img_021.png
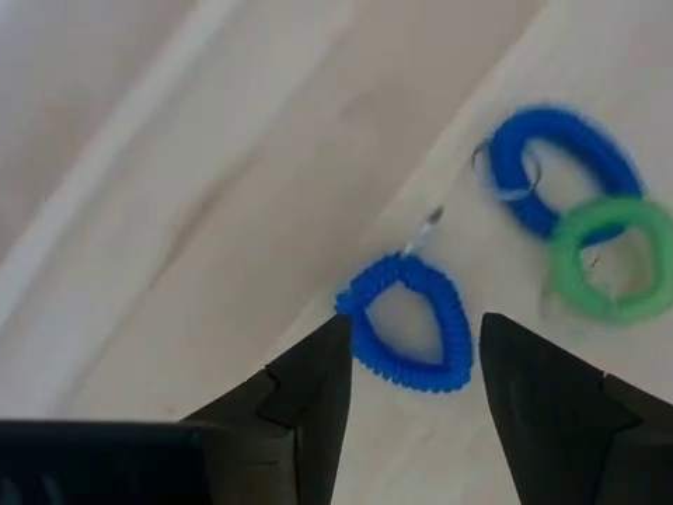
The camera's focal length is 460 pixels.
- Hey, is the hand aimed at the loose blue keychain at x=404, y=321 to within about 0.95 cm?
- no
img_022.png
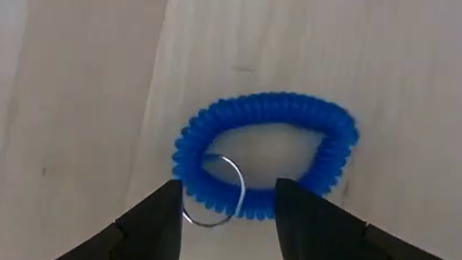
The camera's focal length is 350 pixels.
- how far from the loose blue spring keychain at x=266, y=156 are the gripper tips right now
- 2.0 cm
